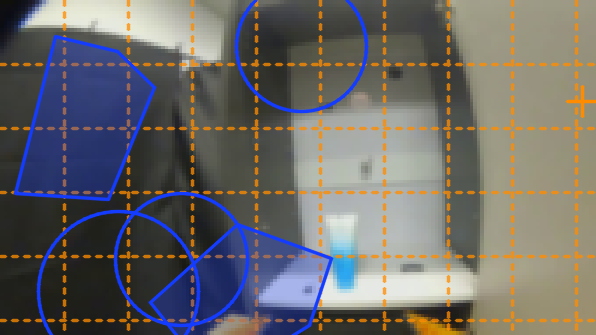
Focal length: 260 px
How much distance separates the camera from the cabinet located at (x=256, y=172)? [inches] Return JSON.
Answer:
{"value_in": 16.9}
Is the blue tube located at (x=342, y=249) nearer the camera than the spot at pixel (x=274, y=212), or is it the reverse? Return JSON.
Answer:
{"value": "blue tube located at (x=342, y=249)"}
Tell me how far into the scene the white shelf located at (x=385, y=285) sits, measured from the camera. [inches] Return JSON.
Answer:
{"value_in": 13.7}
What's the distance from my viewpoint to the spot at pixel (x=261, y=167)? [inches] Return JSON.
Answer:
{"value_in": 17.6}
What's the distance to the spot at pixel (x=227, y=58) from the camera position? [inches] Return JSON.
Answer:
{"value_in": 14.4}
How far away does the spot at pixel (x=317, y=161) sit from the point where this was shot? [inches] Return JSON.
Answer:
{"value_in": 24.4}
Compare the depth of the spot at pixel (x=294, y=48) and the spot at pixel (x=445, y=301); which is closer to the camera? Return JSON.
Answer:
{"value": "spot at pixel (x=445, y=301)"}
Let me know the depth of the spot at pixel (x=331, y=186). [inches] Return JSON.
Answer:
{"value_in": 23.9}
